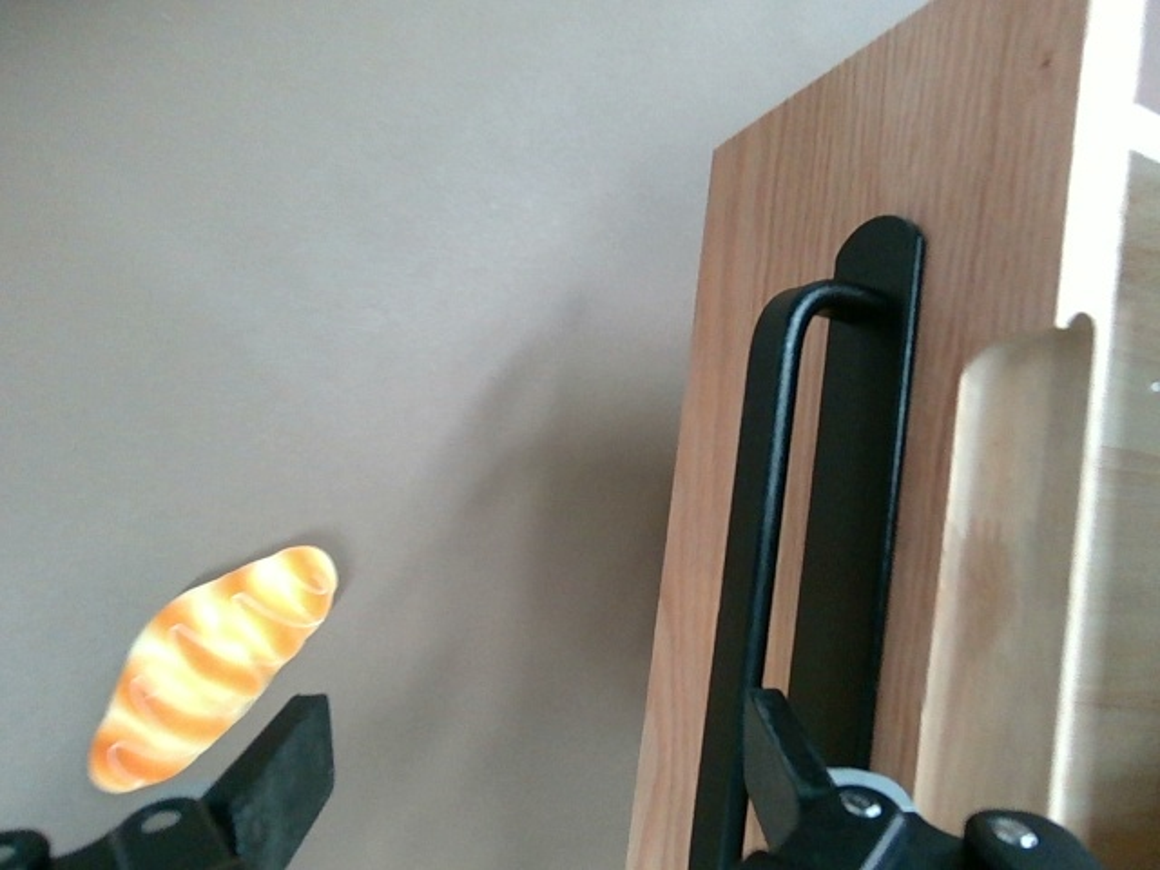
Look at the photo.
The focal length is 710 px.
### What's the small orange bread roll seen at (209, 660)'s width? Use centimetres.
6.5 cm

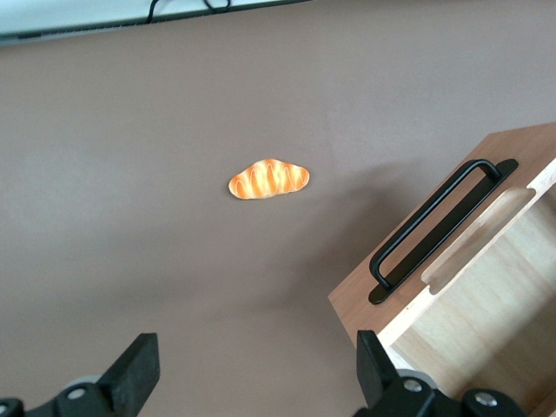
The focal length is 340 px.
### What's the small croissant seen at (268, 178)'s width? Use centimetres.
6.4 cm

